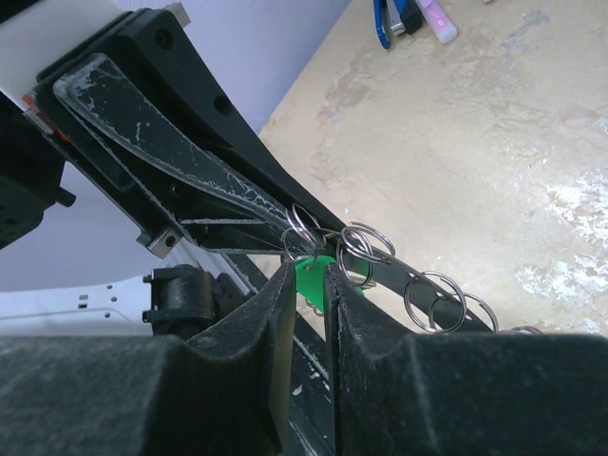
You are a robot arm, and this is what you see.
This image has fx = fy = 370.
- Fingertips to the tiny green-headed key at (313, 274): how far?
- Around 1.0 centimetres, I'd say.
